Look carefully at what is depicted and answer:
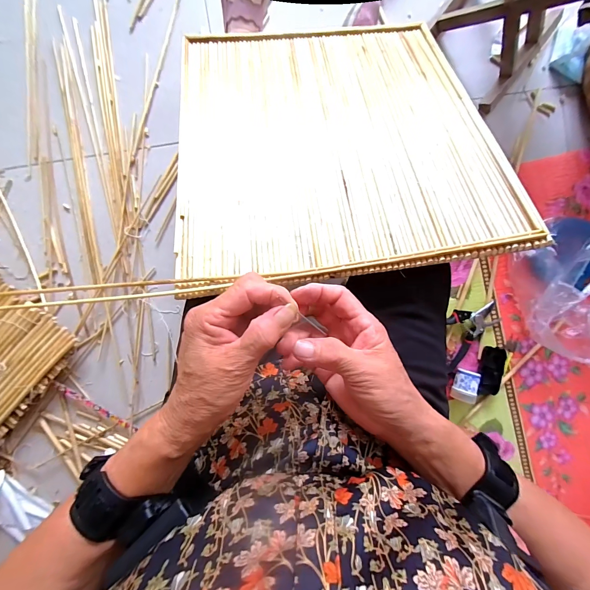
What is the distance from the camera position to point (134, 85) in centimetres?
66.4

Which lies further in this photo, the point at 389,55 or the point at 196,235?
the point at 389,55

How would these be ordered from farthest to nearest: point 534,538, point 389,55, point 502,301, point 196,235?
1. point 502,301
2. point 389,55
3. point 196,235
4. point 534,538

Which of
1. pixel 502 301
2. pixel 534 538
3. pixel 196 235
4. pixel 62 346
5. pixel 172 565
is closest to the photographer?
pixel 172 565

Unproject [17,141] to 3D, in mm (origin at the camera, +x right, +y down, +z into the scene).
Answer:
(-610, -337, 660)

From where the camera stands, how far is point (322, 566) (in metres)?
0.160

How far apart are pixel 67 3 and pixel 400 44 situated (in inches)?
28.21

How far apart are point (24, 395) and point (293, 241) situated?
26.23 inches

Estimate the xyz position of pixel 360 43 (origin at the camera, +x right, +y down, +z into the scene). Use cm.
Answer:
(11.6, -44.6, 53.2)

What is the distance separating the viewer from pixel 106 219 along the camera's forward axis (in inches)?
26.24

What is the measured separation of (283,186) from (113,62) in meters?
0.578

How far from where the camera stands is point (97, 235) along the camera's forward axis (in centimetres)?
66.7

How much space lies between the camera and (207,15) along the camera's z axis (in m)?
0.660

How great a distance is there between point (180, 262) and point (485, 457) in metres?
0.387

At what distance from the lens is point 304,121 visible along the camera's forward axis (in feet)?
1.549

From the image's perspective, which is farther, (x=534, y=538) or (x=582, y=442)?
(x=582, y=442)

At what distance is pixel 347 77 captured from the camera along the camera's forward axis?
19.44 inches

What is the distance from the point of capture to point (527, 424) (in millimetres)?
733

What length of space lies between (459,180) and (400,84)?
0.210 metres

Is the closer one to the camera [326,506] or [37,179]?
[326,506]

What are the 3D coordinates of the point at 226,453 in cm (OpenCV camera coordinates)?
(-6.5, 15.0, 28.5)

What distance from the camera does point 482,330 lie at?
70.7cm

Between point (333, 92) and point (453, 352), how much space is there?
60.4 centimetres
